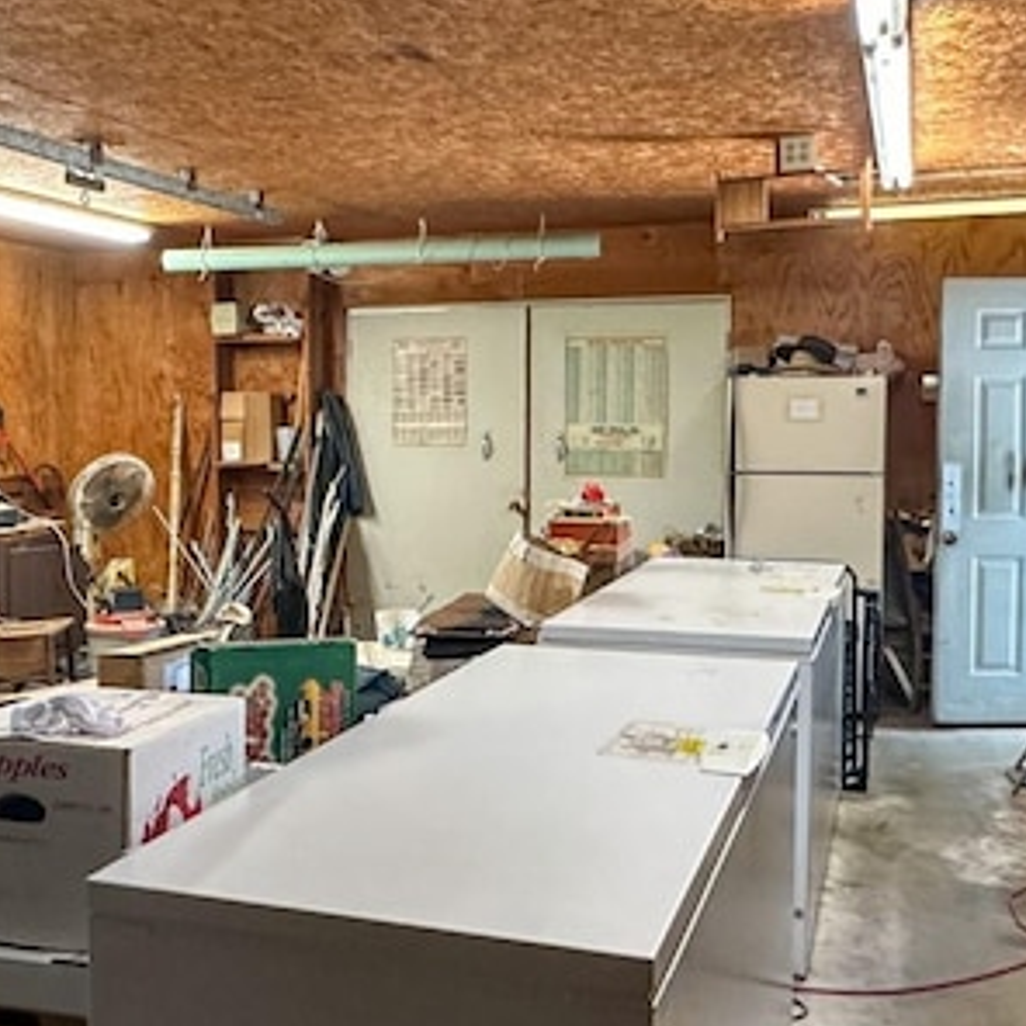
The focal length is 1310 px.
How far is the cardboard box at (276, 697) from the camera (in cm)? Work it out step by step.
Edges: (191, 687), (357, 687)
Actual size ≈ 36.1 cm
Size in the image = 357 − 191 = 166 px
Distance = focal length × actual size / size in the image = 1310 × 36.1 / 166 = 284.9 cm
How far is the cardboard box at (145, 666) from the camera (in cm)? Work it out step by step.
Edges: (96, 678), (210, 636)
Actual size ≈ 38.6 cm
Size in the image = √((210 − 96)² + (678 − 636)²) = 121 px
Distance = focal length × actual size / size in the image = 1310 × 38.6 / 121 = 417.9 cm
